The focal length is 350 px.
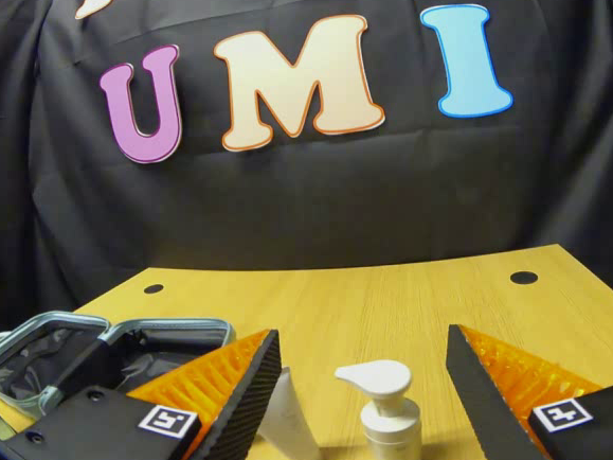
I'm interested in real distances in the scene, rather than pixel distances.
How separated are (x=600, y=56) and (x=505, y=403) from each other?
92.3 cm

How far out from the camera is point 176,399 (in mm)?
96

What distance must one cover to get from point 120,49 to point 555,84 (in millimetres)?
1164

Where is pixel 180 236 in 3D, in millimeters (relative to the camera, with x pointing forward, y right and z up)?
(882, -348, -29)

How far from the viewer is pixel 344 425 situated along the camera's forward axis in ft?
1.180

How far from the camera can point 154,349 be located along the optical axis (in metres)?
0.527

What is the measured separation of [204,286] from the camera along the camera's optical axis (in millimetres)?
826

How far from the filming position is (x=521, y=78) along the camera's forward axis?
0.564 metres

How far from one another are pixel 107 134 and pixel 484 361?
3.348ft

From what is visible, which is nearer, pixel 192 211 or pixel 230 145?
pixel 230 145

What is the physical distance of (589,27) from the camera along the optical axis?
454 mm

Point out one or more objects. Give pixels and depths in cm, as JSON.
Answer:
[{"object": "table", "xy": [342, 306], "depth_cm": 65.1}, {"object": "white pump bottle", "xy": [388, 418], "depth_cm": 20.6}]

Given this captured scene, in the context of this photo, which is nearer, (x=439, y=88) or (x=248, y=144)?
(x=439, y=88)

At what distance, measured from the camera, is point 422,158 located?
26.79 inches

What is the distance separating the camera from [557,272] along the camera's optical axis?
55.1 centimetres

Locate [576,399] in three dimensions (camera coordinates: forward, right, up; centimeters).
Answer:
(6.2, 7.3, -6.1)

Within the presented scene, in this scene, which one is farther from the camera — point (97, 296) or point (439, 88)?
point (97, 296)

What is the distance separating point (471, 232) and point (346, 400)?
524mm
